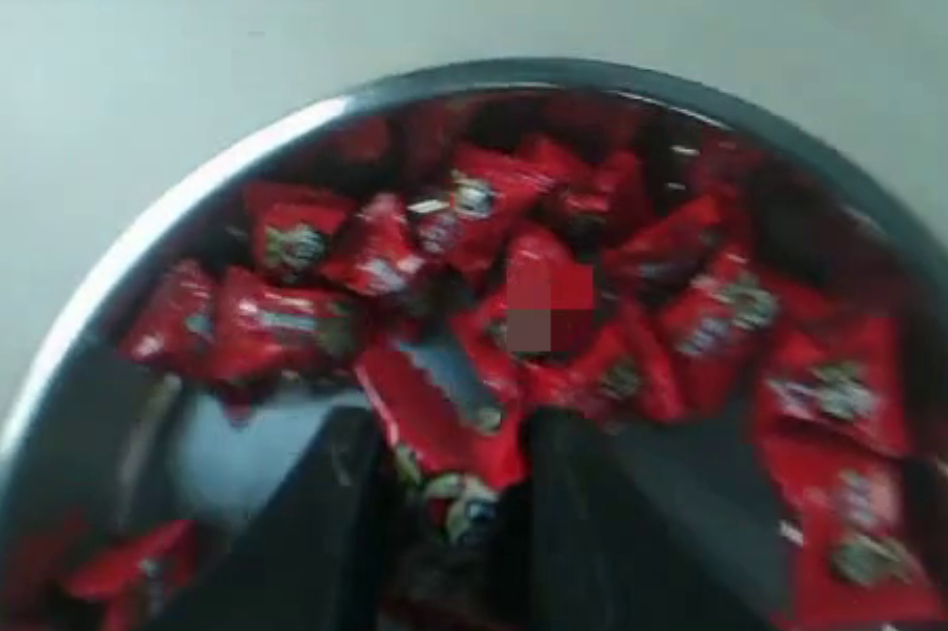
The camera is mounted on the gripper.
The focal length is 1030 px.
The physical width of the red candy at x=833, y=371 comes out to 3 centimetres.
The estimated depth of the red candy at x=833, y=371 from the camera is 24 centimetres.
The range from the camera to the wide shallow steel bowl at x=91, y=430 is 26 centimetres.
